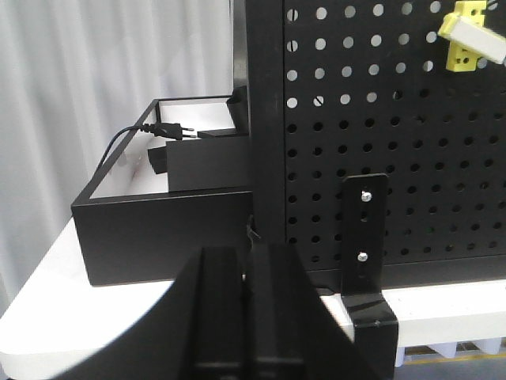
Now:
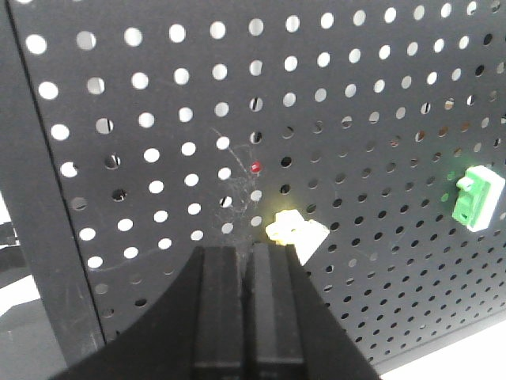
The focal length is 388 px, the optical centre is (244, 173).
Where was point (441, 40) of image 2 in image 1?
out of view
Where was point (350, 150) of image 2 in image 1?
out of view
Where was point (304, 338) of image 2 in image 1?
on the gripper
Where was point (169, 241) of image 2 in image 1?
[356, 7]
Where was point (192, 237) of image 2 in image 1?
[376, 9]
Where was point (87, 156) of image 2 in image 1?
out of view
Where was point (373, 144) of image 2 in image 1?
out of view
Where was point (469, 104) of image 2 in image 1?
out of view
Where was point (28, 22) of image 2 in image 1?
out of view
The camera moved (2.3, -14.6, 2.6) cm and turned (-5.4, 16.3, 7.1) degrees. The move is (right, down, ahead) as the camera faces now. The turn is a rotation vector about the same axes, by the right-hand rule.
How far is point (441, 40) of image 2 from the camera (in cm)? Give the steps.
In image 1: out of view, so can't triangulate
Depth by eye ≈ 18.6 cm
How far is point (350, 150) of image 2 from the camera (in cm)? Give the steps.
In image 1: out of view, so can't triangulate
Depth by eye ≈ 19.7 cm
